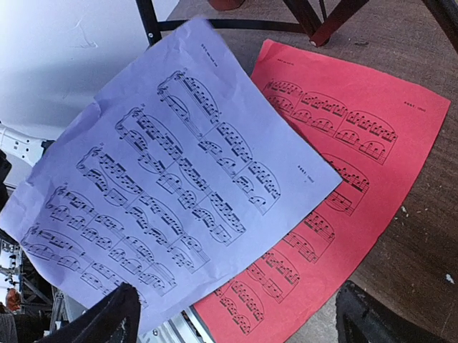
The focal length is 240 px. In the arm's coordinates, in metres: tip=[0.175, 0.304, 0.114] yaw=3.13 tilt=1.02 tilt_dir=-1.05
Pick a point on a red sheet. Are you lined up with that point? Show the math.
Red sheet: at (373, 121)
Where the gripper would land if lowered vertically: (321, 281)
Error right in the image ≈ 0.063 m
Error up in the image ≈ 0.116 m
Image right, in the arm's axes = (cos(yaw), sin(yaw)) = (cos(3.13), sin(3.13)) = (-1.000, 0.012)
Image up, in the arm's axes = (-sin(yaw), cos(yaw)) = (-0.012, -1.000)
Move = error right × image right + error up × image up = 0.063 × (-1.000, 0.012) + 0.116 × (-0.012, -1.000) = (-0.064, -0.115) m
New position = tip + move = (0.175, 0.304) + (-0.064, -0.115) = (0.111, 0.189) m
Length of the move = √((-0.064)² + (-0.115)²) = 0.132 m
Lined up (within 0.02 m)? 0.132 ≥ 0.02, so no
